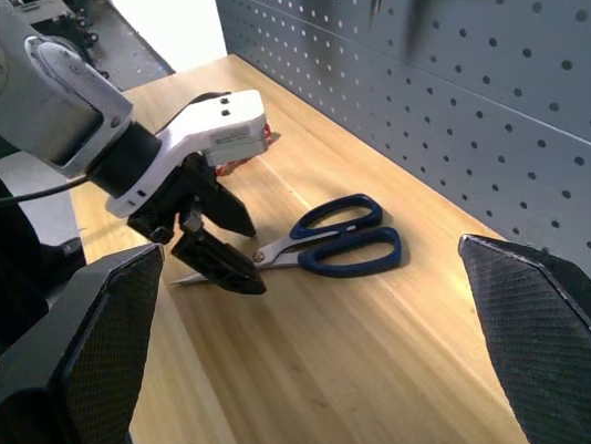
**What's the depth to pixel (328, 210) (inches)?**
15

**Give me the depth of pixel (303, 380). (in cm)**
27

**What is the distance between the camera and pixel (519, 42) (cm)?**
27

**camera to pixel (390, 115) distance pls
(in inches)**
16

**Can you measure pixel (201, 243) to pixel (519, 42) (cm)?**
23

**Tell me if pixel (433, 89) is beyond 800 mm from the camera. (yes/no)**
No.

